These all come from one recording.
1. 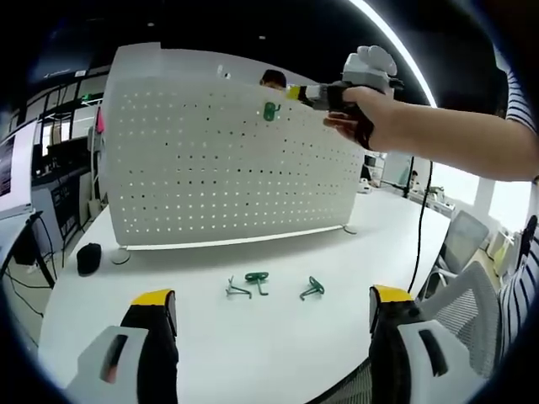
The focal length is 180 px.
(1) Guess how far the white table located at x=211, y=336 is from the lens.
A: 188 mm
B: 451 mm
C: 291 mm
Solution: A
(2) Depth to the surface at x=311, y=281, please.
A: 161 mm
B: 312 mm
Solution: B
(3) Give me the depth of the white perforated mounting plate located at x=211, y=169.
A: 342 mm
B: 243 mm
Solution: A
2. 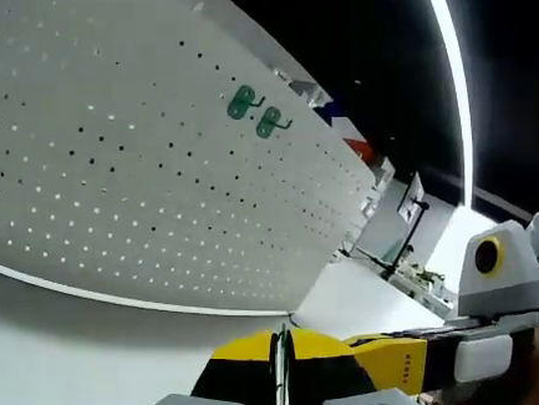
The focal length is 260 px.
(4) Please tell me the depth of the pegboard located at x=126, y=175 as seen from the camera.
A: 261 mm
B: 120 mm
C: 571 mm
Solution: A
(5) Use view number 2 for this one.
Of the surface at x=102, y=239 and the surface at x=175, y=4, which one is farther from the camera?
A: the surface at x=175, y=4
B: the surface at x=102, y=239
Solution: B
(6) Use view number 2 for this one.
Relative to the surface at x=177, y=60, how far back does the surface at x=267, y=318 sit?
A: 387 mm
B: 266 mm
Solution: B
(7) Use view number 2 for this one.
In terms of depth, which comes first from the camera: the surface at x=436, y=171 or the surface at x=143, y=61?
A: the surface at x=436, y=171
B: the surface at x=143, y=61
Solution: B
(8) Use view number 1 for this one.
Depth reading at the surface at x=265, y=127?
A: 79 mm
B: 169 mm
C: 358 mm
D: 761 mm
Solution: C
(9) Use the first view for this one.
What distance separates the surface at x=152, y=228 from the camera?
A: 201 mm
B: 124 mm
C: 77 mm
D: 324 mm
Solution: D
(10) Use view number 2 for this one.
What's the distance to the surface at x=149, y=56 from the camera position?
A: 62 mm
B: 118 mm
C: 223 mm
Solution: C
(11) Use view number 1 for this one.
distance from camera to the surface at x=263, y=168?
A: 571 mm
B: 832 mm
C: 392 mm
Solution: C
